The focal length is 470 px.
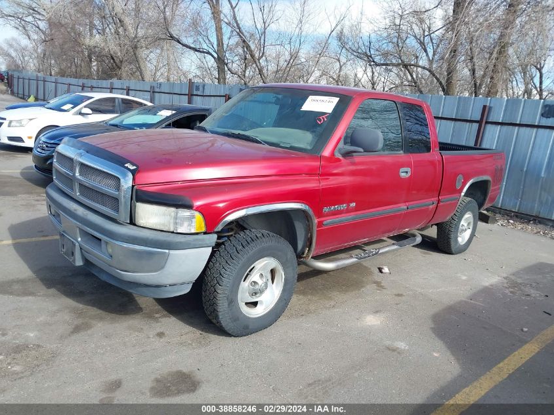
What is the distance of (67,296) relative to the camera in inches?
160

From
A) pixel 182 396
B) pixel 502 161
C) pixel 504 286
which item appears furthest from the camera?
pixel 502 161

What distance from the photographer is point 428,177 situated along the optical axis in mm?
5087

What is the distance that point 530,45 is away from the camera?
12434mm

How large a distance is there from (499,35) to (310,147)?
35.1 feet

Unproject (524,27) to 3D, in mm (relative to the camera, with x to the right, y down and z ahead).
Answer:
(6249, -4547, 11871)

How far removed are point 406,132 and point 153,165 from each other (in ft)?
9.28

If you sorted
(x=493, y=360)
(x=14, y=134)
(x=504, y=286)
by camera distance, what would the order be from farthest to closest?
(x=14, y=134) → (x=504, y=286) → (x=493, y=360)

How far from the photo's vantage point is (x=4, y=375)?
2.91 m

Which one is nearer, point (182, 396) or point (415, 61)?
point (182, 396)

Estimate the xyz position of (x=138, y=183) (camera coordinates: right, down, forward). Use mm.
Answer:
(-917, -156, 3101)

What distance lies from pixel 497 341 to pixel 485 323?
1.08ft

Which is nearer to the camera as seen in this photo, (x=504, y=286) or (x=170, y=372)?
(x=170, y=372)

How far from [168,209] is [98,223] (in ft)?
1.84

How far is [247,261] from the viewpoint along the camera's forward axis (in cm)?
340

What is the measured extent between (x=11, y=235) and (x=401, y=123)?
4.58 m

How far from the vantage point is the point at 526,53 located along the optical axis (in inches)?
505

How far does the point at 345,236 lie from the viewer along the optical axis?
4.33 metres

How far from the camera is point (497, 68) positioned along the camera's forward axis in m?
12.8

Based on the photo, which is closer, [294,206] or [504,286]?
[294,206]

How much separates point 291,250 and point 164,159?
1218 mm

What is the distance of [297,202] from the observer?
12.1 ft

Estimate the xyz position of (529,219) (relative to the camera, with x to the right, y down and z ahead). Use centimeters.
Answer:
(461, 22, 857)
